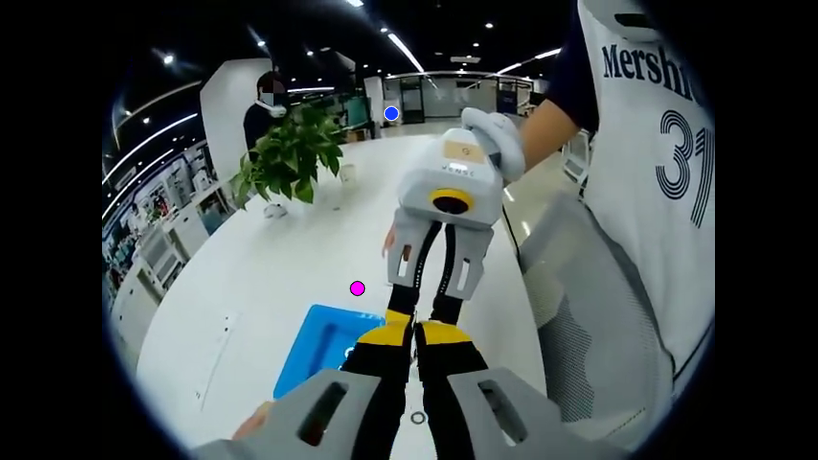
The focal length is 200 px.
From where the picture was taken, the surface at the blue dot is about 229.0 inches away.
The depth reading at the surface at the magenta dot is 14.2 inches.
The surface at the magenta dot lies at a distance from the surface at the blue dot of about 265.9 inches.
